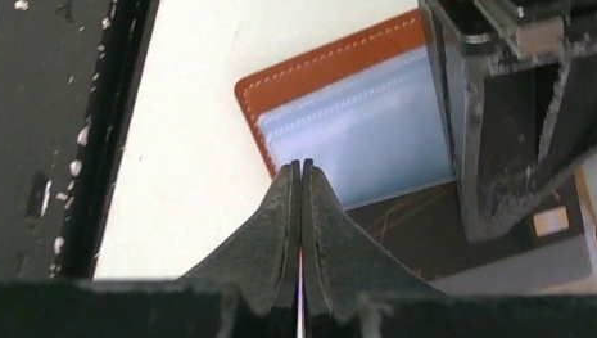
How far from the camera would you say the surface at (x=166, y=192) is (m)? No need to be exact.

0.21

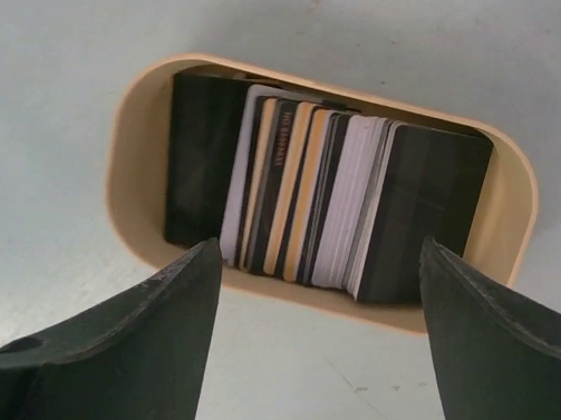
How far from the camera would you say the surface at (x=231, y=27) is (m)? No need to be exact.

0.24

